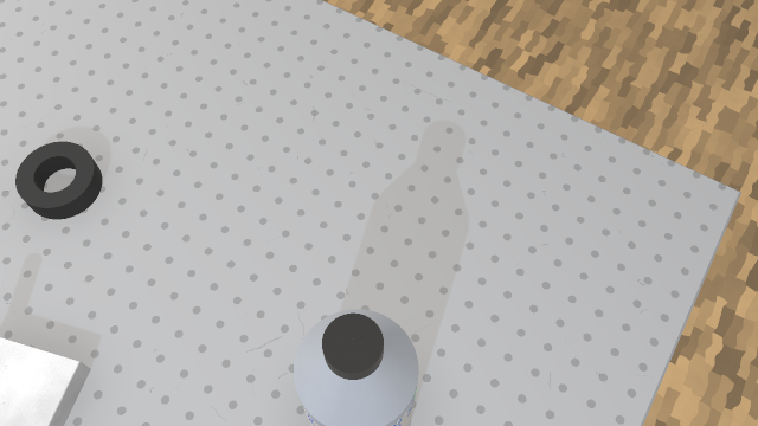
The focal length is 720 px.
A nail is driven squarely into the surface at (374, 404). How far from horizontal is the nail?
About 34°.

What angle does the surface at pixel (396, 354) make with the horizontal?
About 56°.

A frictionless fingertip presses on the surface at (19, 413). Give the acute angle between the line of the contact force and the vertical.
About 0°.

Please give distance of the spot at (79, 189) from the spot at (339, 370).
About 12.0 inches.

